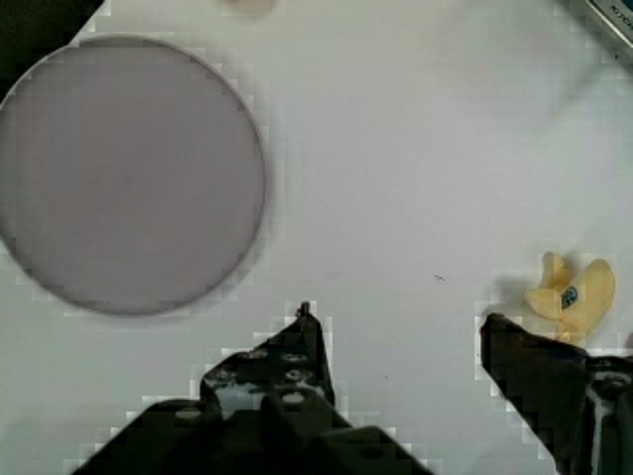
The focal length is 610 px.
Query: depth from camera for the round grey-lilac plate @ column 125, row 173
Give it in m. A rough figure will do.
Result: Depth: 0.50 m.
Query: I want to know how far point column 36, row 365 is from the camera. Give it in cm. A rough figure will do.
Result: Approximately 51 cm.
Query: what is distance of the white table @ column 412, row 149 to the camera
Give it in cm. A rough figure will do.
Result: Around 54 cm.
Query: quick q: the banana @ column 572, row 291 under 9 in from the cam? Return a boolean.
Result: false
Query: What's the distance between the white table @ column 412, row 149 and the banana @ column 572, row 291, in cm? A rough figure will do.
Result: Estimated: 19 cm.
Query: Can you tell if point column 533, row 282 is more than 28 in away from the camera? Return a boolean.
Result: false
